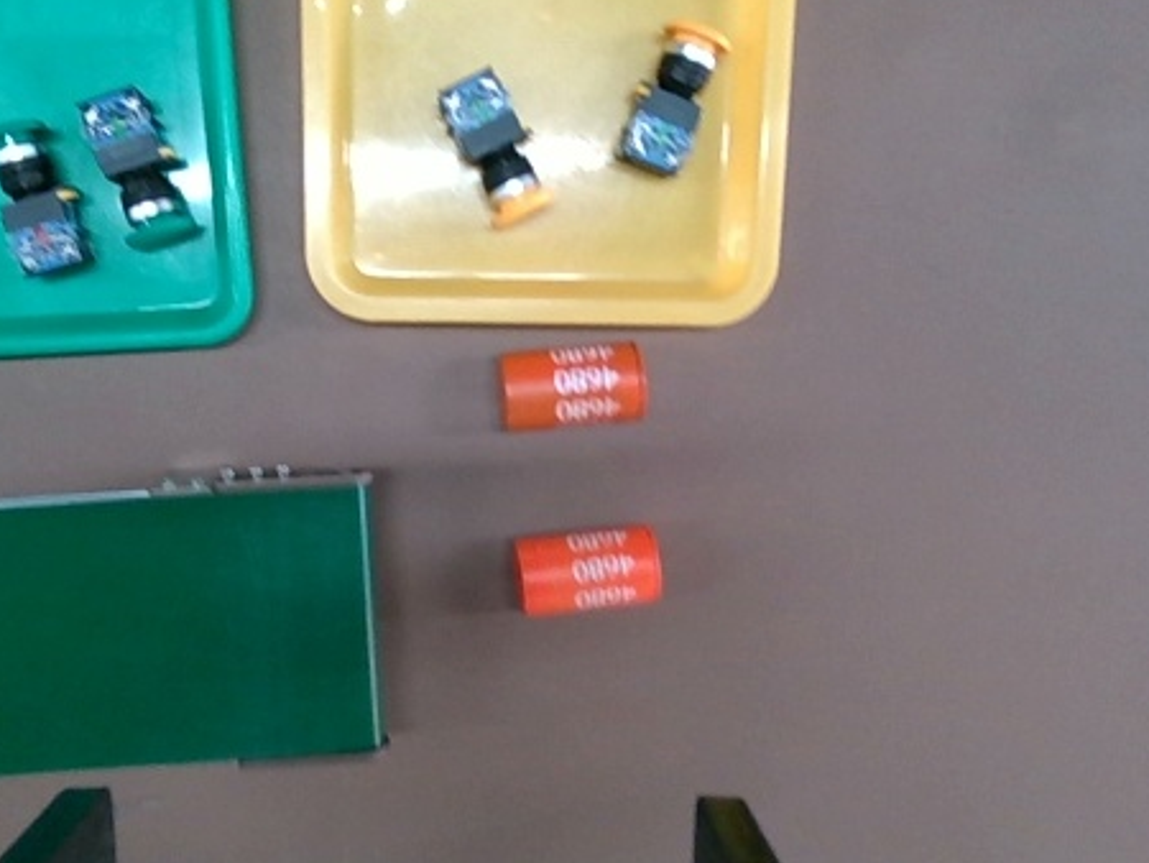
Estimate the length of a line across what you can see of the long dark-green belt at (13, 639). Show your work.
Actual size ≈ 14.8 cm
Endpoints: (4, 502), (22, 772)
Size in pixels = sqrt((22 - 4)^2 + (772 - 502)^2) = 271 px
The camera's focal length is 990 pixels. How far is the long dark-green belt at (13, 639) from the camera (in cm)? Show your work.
Depth = focal length * actual size / size in pixels = 990 * 14.8 / 271 = 54.1 cm
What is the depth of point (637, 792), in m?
0.64
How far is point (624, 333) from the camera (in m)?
0.59
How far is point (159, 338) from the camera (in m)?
0.55
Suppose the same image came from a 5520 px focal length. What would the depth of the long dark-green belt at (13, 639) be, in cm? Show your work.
Depth = focal length * actual size / size in pixels = 5520 * 14.8 / 271 = 301.5 cm
